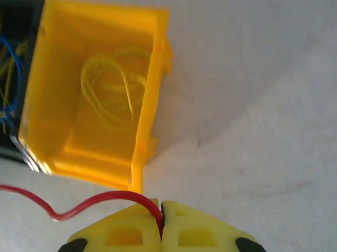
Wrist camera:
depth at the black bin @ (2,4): 9 inches.
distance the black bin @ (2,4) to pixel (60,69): 3 inches.
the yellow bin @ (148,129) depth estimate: 8 inches.
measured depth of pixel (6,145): 10 inches.
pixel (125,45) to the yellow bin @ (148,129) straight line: 4 inches.
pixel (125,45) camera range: 10 inches.
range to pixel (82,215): 12 inches.
